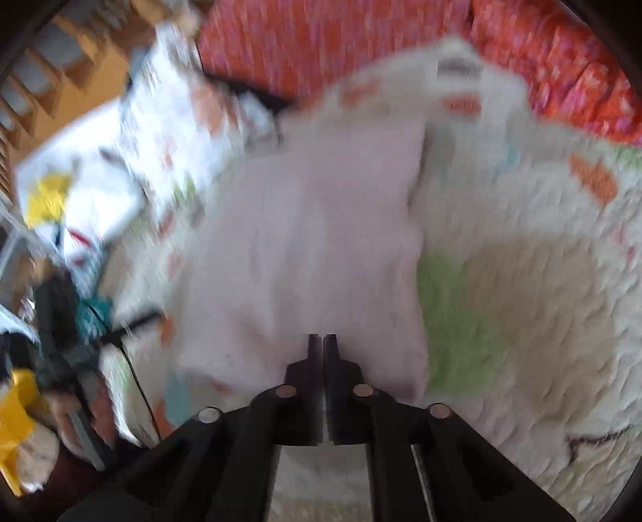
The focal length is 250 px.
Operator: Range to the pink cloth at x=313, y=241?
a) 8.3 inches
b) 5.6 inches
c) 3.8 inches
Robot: a)
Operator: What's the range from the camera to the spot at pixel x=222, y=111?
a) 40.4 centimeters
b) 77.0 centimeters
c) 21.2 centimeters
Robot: a)
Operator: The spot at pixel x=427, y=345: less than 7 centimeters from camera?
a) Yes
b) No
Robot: b)
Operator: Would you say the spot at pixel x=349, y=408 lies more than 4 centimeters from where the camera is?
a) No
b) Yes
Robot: b)
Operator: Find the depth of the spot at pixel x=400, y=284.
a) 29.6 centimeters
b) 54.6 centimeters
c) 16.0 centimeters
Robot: c)
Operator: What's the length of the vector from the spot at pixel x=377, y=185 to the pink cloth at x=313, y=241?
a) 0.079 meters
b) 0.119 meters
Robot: a)
